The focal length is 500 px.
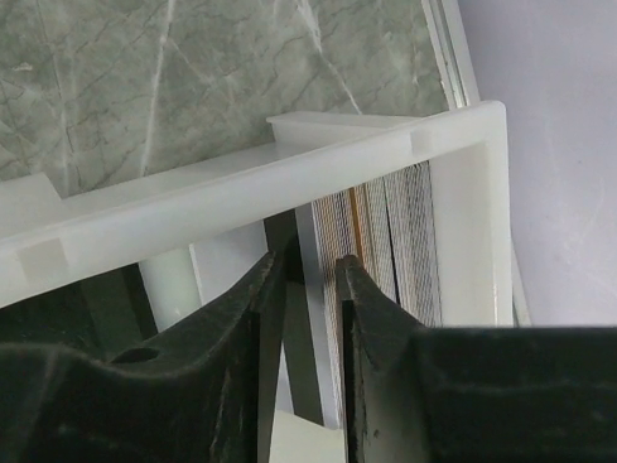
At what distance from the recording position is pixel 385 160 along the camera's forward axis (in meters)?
0.12

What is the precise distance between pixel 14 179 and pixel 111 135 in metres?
0.03

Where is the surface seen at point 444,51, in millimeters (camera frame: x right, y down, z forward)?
(65, -87, 231)

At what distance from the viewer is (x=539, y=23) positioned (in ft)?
0.77

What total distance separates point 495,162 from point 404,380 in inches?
4.58

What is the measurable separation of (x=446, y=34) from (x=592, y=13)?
0.215ft

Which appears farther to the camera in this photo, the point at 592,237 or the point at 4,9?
the point at 592,237

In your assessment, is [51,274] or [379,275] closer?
[51,274]

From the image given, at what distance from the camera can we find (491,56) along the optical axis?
0.27 metres

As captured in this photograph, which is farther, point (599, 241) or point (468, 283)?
point (599, 241)

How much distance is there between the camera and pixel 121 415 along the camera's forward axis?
0.05 meters

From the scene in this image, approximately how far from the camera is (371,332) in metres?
0.09

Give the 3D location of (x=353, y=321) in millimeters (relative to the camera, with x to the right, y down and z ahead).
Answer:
(9, 17, 96)

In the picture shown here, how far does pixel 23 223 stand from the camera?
0.12 metres

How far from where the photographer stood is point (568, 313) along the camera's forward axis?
1.114 feet

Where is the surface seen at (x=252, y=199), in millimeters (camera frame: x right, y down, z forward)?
(-12, -7, 108)

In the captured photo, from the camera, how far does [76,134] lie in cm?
15.6

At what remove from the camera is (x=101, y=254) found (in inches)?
3.75

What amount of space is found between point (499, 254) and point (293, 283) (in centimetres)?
6.5

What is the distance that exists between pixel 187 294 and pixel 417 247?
3.25 inches

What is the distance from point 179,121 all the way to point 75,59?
3.7 centimetres

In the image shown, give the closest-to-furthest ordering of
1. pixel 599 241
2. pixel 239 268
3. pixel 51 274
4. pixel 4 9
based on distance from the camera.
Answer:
pixel 51 274, pixel 4 9, pixel 239 268, pixel 599 241

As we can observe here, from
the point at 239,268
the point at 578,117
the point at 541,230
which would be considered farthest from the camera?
the point at 541,230
